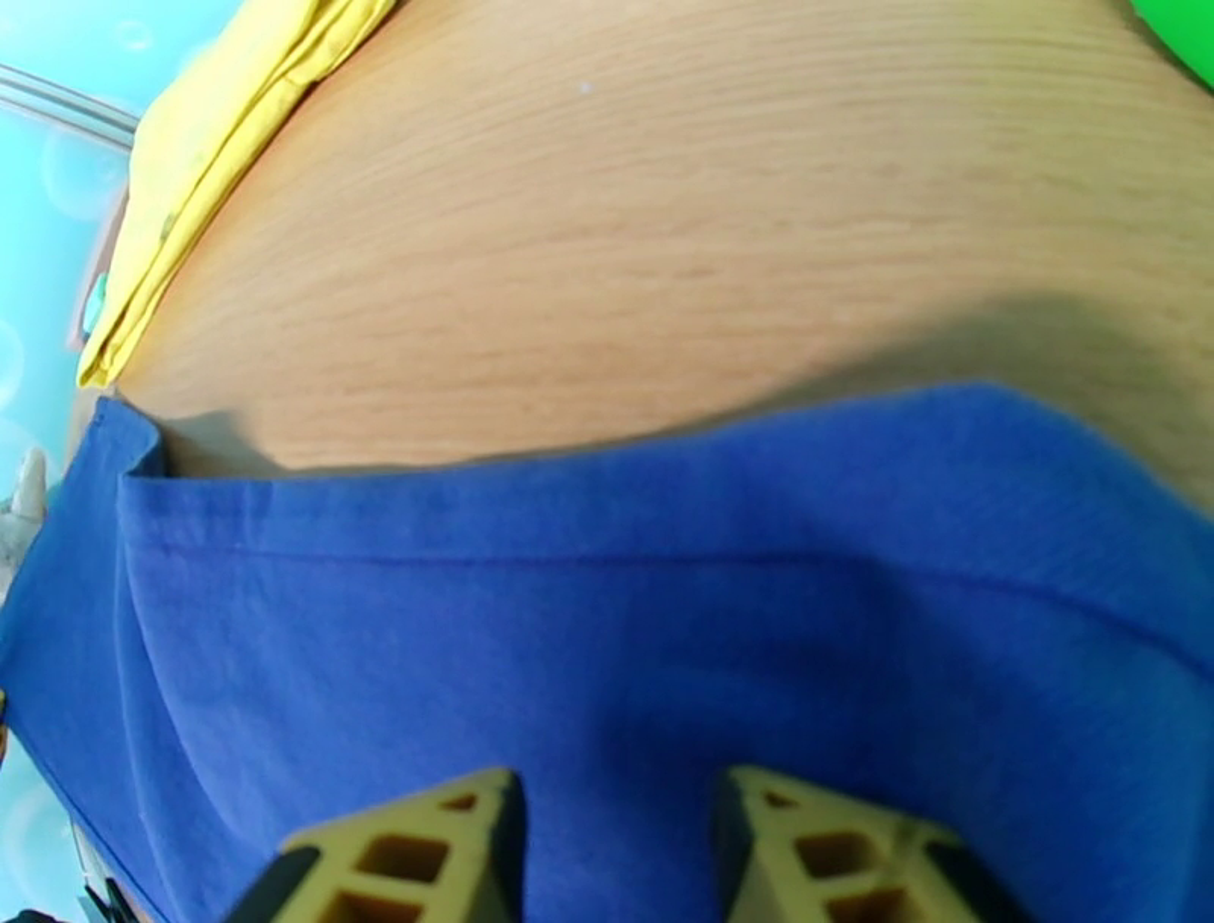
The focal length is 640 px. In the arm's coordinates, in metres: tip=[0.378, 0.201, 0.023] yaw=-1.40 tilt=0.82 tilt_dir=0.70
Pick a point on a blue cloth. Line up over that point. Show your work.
Blue cloth: pixel (607, 638)
Where the gripper would land: (662, 783)
Gap right in the picture ≈ -0.010 m
Gap up in the picture ≈ 0.025 m
Picture right, in the arm's axes = (cos(yaw), sin(yaw)) = (cos(-1.40), sin(-1.40)) = (0.170, -0.985)
Picture up, in the arm's axes = (-sin(yaw), cos(yaw)) = (0.985, 0.170)
Move = gap right · picture right + gap up · picture up = -0.010 · (0.170, -0.985) + 0.025 · (0.985, 0.170) = (0.023, 0.014) m
Goal = tip + move = (0.378, 0.201) + (0.023, 0.014) = (0.401, 0.215) m
Distance to move = √(0.023² + 0.014²) = 0.027 m
Lined up already (within 0.02 m)? 0.027 ≥ 0.02, so no
